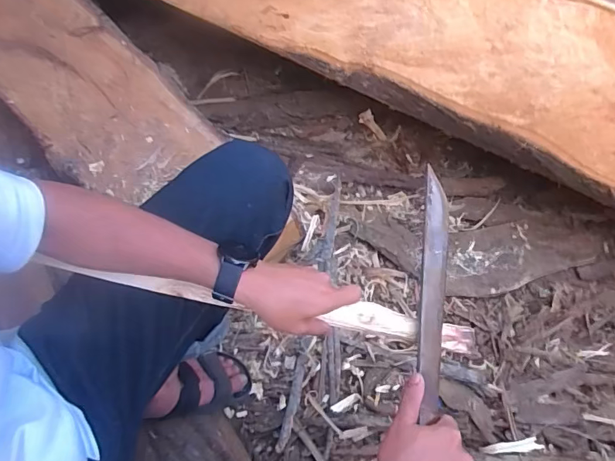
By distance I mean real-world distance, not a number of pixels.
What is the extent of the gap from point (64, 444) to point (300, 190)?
722mm

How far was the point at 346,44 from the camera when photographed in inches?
32.64

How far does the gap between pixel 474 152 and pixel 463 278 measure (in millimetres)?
338

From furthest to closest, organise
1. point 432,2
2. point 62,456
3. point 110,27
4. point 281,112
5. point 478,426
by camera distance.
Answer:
point 281,112, point 110,27, point 478,426, point 432,2, point 62,456

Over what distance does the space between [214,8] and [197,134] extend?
254 millimetres

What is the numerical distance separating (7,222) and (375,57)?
0.66 metres

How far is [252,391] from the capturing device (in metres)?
0.90

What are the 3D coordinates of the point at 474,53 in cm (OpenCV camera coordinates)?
(28.6, -30.5, 76.9)

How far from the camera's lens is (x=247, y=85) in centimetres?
117.3

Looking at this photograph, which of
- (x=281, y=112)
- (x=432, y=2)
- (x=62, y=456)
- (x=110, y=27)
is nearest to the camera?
(x=62, y=456)

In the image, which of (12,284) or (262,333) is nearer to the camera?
(12,284)

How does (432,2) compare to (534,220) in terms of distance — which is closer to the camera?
(432,2)

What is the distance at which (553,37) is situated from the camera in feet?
2.42

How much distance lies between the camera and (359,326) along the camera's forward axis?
1.690ft

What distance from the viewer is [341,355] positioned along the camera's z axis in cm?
91.4

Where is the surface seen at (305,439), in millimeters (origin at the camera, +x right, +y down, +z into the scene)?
(-4, 404, 862)

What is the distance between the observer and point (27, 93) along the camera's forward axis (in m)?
0.92

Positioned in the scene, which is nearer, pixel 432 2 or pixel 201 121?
pixel 432 2

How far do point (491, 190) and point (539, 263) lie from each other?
0.20m

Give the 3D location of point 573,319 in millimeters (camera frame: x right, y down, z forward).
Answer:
(550, 183, 923)

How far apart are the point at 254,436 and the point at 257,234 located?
0.52m

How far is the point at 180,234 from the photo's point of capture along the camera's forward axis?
0.47 metres

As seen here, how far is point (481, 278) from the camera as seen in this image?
0.92m
